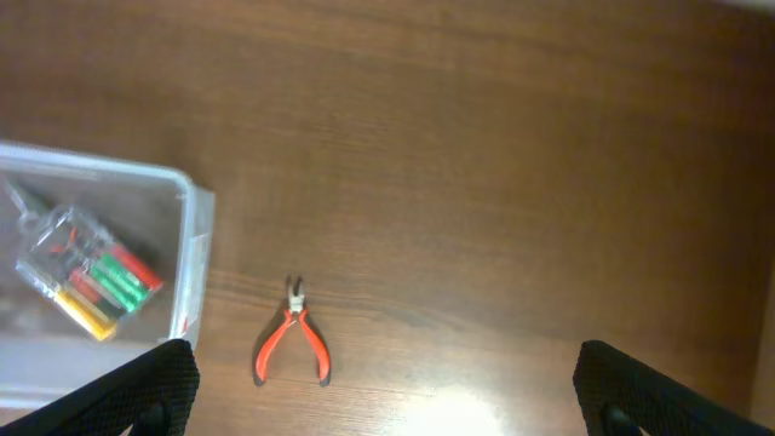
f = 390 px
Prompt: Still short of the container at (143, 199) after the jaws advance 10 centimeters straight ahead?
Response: Yes

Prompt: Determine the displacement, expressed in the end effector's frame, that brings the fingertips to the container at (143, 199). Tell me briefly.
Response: Move 23.8 centimeters left, 7.2 centimeters down and 28.2 centimeters forward.

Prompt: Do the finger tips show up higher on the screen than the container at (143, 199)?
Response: No.

